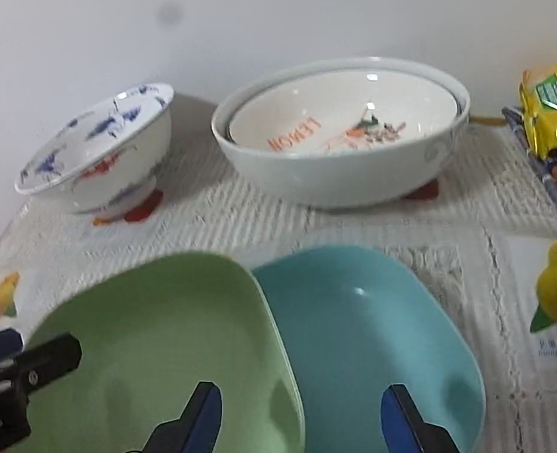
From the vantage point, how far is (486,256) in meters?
0.20

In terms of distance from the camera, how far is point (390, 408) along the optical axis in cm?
9.1

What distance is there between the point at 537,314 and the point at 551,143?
0.16m

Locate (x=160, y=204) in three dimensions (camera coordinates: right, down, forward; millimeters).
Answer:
(-110, -23, 333)

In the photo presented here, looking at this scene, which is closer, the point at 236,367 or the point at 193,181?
the point at 236,367

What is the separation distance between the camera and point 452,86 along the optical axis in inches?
10.12

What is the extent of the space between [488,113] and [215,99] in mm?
295

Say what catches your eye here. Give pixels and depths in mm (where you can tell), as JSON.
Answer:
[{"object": "blue plate", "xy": [369, 369], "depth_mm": 164}, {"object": "crane-patterned bowl", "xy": [101, 147]}, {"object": "green plate", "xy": [168, 387], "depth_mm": 150}]

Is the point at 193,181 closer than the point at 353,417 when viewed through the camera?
No

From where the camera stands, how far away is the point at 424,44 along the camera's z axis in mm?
317

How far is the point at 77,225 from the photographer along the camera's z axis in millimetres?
349

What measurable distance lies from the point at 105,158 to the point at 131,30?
0.19 m

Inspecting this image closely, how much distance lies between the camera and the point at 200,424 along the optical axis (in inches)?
3.36

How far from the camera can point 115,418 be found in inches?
5.73

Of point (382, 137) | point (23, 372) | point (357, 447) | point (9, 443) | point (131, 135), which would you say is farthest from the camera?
point (382, 137)

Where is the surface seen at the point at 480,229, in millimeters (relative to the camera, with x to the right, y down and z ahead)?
(134, -3, 222)

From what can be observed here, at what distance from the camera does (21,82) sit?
1.261ft

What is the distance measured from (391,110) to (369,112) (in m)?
0.02
